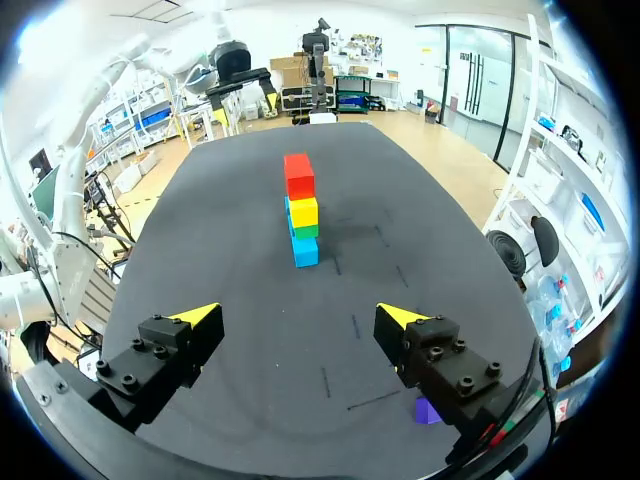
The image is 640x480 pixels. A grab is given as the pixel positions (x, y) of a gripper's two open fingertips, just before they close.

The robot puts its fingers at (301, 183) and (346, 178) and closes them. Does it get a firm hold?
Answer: No

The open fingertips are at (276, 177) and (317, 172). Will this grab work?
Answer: Yes

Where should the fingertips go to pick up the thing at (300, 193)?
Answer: [[278, 195], [321, 189]]

